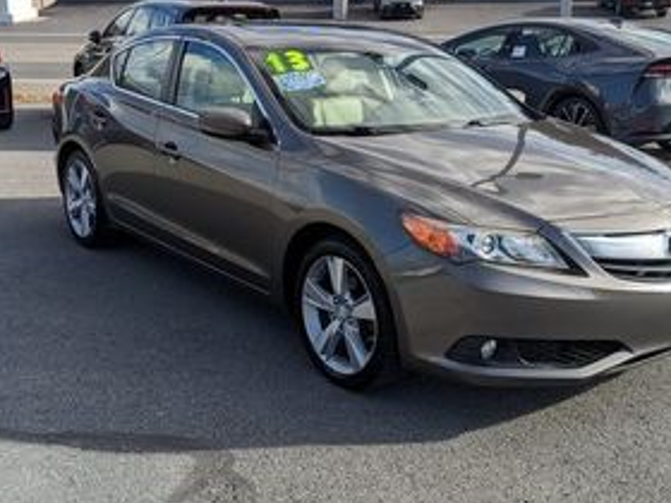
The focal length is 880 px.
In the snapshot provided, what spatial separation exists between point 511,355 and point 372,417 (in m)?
0.65

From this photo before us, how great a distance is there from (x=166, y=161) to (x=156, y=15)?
231 inches

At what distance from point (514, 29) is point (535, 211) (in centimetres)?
699

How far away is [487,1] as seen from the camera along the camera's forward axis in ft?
153

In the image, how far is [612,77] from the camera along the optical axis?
341 inches

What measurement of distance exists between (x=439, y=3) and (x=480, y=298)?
45.3 meters

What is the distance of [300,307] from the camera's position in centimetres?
412

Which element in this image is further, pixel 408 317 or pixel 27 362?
pixel 27 362

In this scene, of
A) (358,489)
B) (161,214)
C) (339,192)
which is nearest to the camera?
(358,489)

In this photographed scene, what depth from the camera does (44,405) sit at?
385 centimetres

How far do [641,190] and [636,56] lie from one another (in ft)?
17.6

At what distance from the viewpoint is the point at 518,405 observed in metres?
3.77

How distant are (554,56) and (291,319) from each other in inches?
240

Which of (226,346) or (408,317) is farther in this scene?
(226,346)

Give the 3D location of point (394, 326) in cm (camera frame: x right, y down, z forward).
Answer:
(24, 31, 363)

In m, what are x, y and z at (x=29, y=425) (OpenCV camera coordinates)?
(-1.25, 0.71, 3.69)

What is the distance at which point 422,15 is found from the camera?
125ft

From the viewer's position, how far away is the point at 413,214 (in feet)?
11.6

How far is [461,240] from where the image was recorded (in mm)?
3410

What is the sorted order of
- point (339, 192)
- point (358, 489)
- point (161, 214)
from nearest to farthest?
point (358, 489) < point (339, 192) < point (161, 214)

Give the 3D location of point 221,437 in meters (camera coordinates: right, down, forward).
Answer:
(-0.45, 0.74, 3.55)

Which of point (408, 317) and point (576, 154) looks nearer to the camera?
point (408, 317)

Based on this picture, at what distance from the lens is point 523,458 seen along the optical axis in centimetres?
336
